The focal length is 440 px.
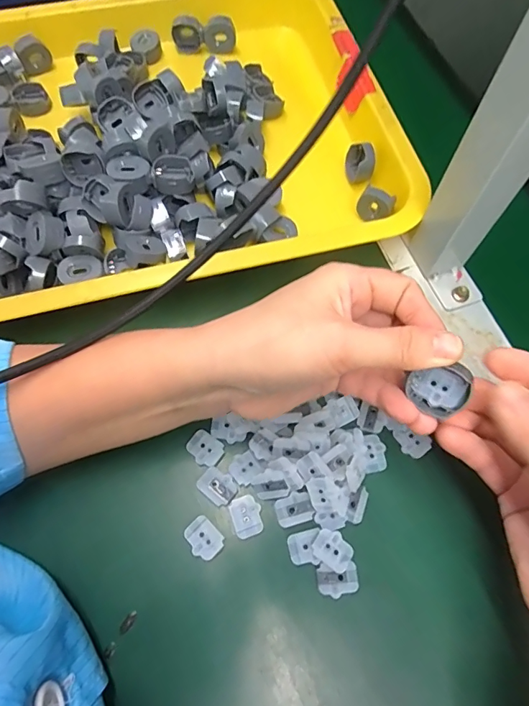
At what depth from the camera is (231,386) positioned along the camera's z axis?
0.658 feet

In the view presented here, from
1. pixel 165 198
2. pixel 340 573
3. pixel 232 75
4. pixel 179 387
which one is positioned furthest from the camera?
pixel 232 75

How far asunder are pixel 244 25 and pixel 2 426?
1.375 feet

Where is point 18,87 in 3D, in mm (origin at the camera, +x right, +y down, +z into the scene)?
(-205, -221, 366)

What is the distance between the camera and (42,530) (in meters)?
0.248

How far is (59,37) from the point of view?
392mm

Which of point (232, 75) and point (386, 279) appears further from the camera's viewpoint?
point (232, 75)

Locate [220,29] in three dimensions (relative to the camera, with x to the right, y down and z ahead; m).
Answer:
(-0.039, -0.286, 0.389)

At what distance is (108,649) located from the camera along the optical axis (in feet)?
0.737

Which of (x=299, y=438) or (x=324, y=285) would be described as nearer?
(x=324, y=285)

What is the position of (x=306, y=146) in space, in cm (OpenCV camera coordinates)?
(1.9, -9.1, 19.4)

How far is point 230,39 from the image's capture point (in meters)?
0.396

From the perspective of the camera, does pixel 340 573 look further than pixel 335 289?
Yes

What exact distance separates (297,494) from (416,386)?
0.095 m

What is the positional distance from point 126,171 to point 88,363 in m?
0.156

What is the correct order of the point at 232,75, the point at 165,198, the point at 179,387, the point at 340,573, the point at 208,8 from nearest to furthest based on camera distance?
the point at 179,387
the point at 340,573
the point at 165,198
the point at 232,75
the point at 208,8

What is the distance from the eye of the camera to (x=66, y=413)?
0.209 meters

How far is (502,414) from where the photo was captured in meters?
0.185

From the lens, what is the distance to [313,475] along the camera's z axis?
24.4cm

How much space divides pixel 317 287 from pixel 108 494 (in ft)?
0.580

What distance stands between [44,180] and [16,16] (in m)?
0.205

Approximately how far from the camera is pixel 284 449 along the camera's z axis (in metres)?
0.252

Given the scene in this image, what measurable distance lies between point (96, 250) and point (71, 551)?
0.187 meters
